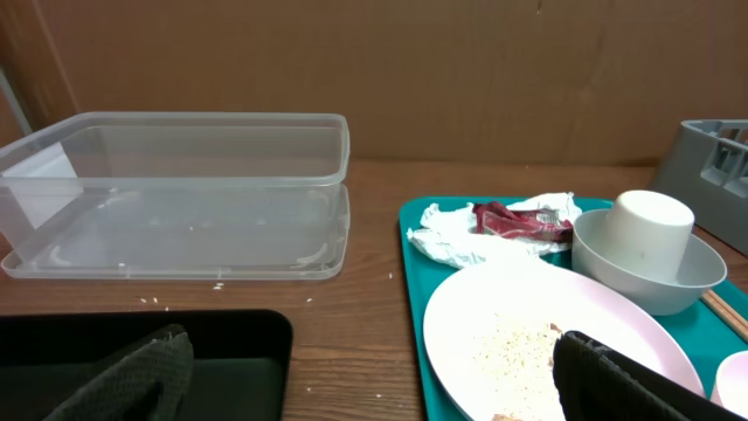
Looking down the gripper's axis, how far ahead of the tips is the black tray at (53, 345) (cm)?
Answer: About 12.3 centimeters.
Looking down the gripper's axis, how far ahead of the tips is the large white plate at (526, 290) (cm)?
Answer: About 19.7 centimeters.
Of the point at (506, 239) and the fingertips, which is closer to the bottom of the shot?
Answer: The fingertips are closer to the bottom edge than the point at (506, 239).
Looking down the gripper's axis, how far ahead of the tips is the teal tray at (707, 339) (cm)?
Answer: About 16.0 centimeters.
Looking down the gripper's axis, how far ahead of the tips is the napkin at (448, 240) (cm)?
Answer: About 25.6 centimeters.
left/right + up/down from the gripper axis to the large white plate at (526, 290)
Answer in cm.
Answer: It's 13.2 centimeters to the right and 13.6 centimeters down.
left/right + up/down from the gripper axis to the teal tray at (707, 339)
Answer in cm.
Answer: The in-plane displacement from the gripper axis to the teal tray at (707, 339) amounts to 27.1 centimeters to the right and 15.6 centimeters down.
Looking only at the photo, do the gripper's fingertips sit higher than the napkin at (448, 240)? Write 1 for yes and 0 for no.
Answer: 0.
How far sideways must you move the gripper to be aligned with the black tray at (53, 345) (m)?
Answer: My estimate is 0.224 meters to the left.
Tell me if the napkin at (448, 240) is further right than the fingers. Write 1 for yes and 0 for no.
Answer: 1
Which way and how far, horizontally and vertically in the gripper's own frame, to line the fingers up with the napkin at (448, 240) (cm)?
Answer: The alignment correction needed for the napkin at (448, 240) in the gripper's own frame is 7.2 centimeters to the right and 12.0 centimeters down.
